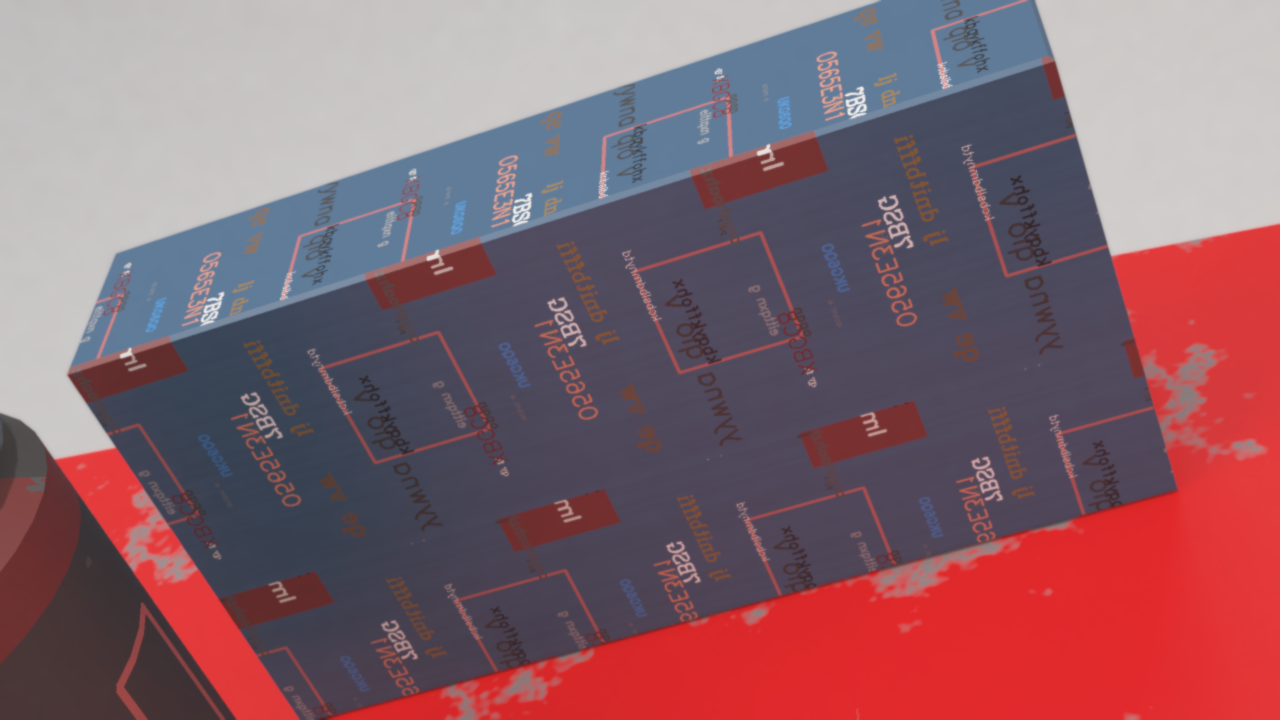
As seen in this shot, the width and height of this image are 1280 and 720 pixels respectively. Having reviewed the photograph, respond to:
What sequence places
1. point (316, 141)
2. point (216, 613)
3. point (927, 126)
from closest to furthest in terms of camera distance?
point (927, 126) → point (216, 613) → point (316, 141)

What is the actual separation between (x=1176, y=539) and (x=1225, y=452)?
2.2cm

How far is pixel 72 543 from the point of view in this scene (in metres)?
0.277

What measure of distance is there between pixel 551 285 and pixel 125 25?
2386mm

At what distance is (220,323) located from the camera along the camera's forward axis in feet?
1.105

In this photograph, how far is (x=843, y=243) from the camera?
32.6cm

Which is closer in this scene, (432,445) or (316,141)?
(432,445)

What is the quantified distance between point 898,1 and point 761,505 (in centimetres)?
9.1

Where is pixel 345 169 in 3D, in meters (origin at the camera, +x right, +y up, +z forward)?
(-0.296, 0.192, 2.023)

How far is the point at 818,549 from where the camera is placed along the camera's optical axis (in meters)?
0.365

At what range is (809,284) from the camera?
13.01 inches

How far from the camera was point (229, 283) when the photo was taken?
34.6 cm

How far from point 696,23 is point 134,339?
66.48 inches

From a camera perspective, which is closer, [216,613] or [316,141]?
[216,613]

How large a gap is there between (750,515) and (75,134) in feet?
6.997

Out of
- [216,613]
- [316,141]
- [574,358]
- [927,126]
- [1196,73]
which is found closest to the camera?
[927,126]

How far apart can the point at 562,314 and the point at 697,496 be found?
46 mm

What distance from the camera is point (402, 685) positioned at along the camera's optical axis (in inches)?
15.20

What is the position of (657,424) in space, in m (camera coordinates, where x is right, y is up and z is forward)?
(0.003, -0.011, 0.348)

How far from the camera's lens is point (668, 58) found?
1.955m

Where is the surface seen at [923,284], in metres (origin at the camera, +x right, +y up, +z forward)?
(0.047, 0.012, 0.330)

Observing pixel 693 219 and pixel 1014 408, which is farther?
pixel 1014 408

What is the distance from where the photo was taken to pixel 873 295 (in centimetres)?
33.2
